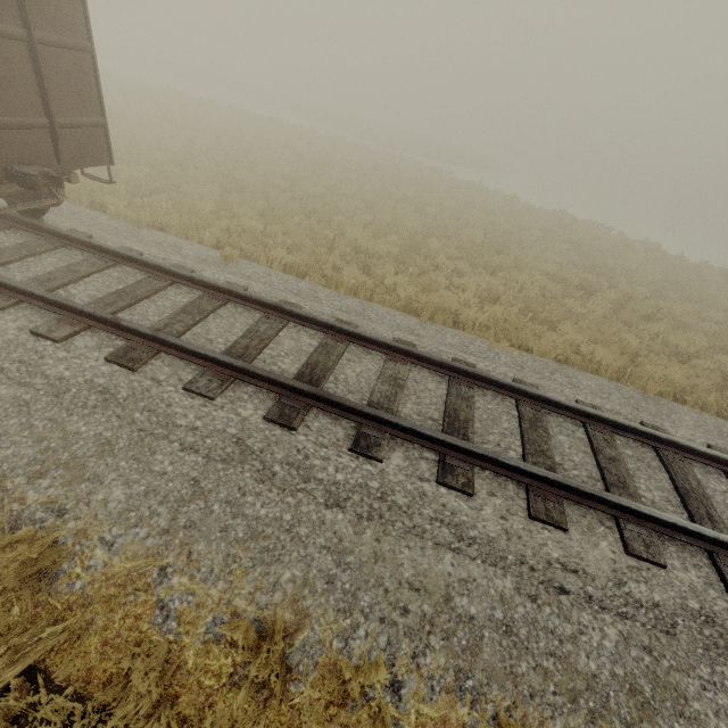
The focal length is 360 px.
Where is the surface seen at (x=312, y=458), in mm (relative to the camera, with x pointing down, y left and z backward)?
(982, 535, -3764)

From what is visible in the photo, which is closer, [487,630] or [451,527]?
[487,630]

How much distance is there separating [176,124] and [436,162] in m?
23.5

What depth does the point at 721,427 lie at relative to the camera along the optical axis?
6.32 metres

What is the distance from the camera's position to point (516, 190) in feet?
103

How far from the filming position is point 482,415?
4895 millimetres

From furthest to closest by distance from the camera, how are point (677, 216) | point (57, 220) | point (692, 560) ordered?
point (677, 216) > point (57, 220) > point (692, 560)

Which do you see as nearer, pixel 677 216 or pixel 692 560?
pixel 692 560

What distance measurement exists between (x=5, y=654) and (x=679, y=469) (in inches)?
277

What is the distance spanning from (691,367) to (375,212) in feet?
31.8

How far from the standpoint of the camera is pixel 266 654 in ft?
7.88

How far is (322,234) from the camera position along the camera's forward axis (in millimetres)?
9508

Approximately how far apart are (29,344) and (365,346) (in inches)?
160

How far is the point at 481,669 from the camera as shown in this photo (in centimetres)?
277

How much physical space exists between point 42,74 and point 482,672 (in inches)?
323

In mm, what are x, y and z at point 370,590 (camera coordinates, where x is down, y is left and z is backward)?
(1880, -52, -3016)

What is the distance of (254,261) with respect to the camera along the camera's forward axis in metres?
8.12

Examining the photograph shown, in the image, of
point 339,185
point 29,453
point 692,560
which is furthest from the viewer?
point 339,185

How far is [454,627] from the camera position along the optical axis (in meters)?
2.94

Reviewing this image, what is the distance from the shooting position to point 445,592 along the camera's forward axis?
124 inches

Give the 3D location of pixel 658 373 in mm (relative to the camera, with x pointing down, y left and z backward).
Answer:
(167, -5093, -6305)

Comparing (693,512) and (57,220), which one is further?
(57,220)
